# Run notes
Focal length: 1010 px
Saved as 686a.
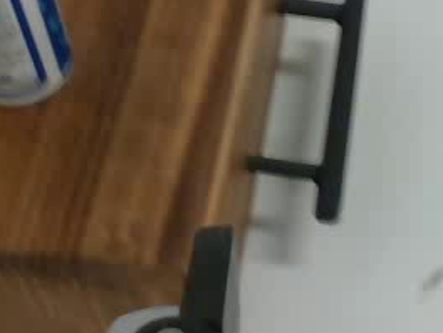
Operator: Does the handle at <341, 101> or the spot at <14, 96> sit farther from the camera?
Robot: Comparing the spot at <14, 96> and the handle at <341, 101>, the more distant object is the handle at <341, 101>.
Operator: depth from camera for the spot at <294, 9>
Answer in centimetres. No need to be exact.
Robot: The spot at <294, 9> has a depth from the camera of 62 centimetres.
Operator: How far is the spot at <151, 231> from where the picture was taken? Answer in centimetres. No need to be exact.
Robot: The distance between the lens and the spot at <151, 231> is 44 centimetres.
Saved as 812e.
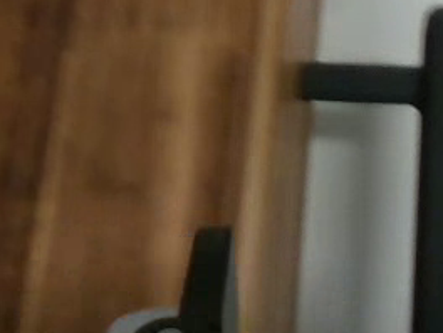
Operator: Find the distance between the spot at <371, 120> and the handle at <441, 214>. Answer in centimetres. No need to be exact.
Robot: The direct distance between the spot at <371, 120> and the handle at <441, 214> works out to 8 centimetres.
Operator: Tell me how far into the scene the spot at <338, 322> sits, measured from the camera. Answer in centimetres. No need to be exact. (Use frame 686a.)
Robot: The camera is separated from the spot at <338, 322> by 56 centimetres.
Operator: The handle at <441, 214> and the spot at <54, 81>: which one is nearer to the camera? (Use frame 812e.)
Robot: Checking the handle at <441, 214> against the spot at <54, 81>, the one with less depth is the spot at <54, 81>.
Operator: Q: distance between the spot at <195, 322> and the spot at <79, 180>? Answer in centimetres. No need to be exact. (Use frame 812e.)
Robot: distance from the spot at <195, 322> to the spot at <79, 180> is roughly 11 centimetres
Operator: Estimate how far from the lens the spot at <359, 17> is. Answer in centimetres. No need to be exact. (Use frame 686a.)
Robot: The camera is separated from the spot at <359, 17> by 61 centimetres.
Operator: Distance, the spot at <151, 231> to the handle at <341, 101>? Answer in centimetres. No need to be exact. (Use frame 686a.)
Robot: Going straight from the spot at <151, 231> to the handle at <341, 101> covers 18 centimetres.
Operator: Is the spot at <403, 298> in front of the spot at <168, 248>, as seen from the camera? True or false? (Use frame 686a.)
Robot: False
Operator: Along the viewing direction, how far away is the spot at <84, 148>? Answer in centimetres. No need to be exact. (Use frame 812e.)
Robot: The spot at <84, 148> sits 25 centimetres from the camera.
